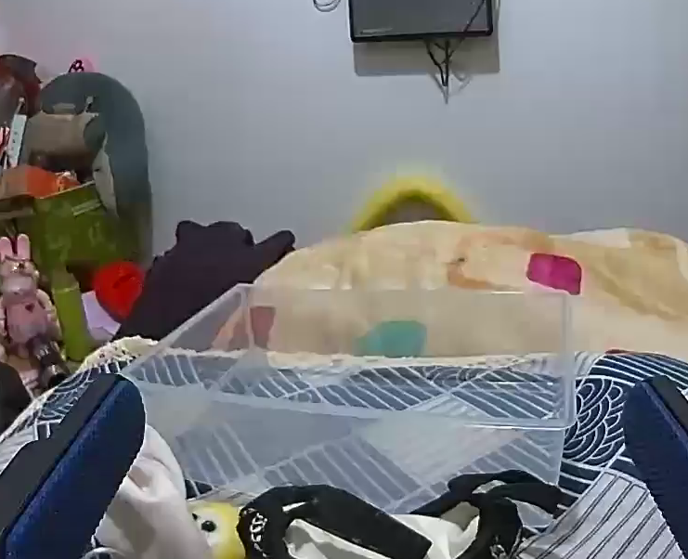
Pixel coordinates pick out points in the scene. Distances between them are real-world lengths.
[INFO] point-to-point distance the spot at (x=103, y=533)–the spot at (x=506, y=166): 1498 millimetres.
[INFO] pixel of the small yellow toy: (x=216, y=528)
